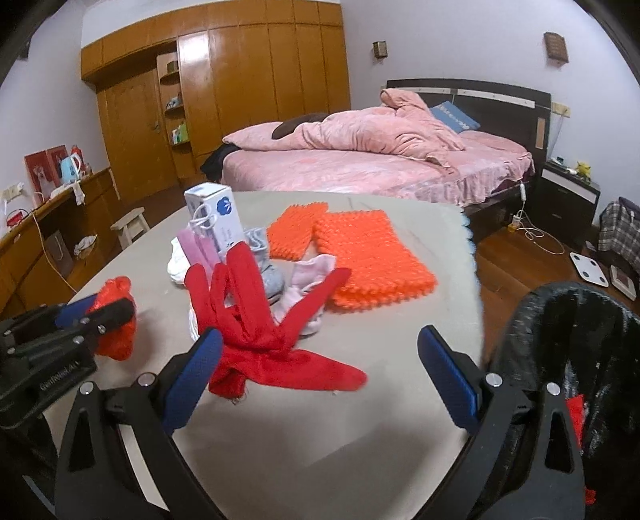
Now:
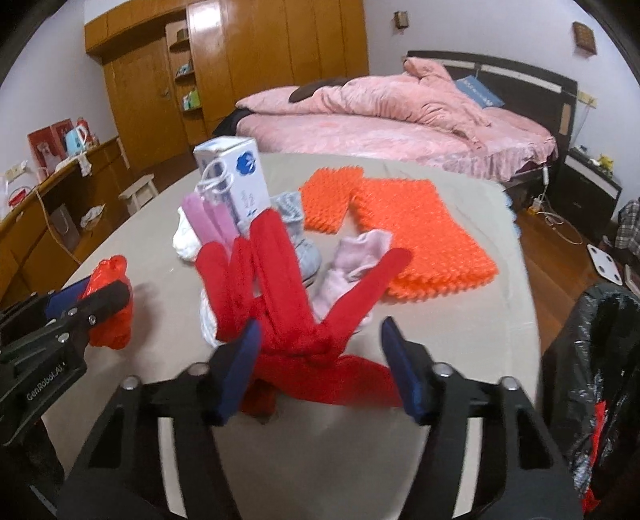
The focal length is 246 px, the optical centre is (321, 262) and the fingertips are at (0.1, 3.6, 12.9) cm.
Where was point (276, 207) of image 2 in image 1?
[247, 239]
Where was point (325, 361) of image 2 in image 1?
[281, 354]
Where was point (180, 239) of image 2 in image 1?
[173, 266]
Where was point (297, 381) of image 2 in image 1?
[260, 369]
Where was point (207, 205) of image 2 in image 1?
[196, 238]
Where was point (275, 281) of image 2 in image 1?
[245, 295]
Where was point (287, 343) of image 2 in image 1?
[254, 339]
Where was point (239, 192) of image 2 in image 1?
[220, 228]
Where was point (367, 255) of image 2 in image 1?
[317, 274]
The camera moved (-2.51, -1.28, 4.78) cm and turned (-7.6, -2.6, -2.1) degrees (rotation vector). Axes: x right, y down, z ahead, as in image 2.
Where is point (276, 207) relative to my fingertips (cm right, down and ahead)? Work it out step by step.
In image 1: (247, 239)
Lens distortion: too large to triangulate
Depth by eye ≈ 16.8 cm
Right of the camera ≈ -3.2 cm
Down from the camera ≈ -3.9 cm
From the fingertips = (right, down, depth) - fingertips = (-3.2, -3.9, 16.8) - (0.1, 3.6, 12.9) = (-3.3, -7.5, 3.9) cm
Is that point where the fingertips would close? no
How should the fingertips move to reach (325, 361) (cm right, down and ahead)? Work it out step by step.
In image 1: (281, 354)
Lens distortion: small
With the camera's turn undone = (281, 354) rotated by (7.6, 2.6, 2.1) degrees = (291, 317)
Disparity in y = 317 - 361 = -44 px
Pixels from centre = 317 - 262 = 55 px
Depth = (focal length · move down - pixels from centre · move ahead) / disparity = (246 · (-1.28) - 55 · 4.78) / (-44) = (-314.88 - 262.9) / (-44) = -577.78 / (-44) = 13.1 cm
Right of the camera ≈ 0.3 cm
Down from the camera ≈ 5.6 cm
From the fingertips = (right, down, depth) - fingertips = (0.3, 5.6, 13.1) - (0.1, 3.6, 12.9) = (0.2, 2.0, 0.2) cm
Is that point where the fingertips would close? no
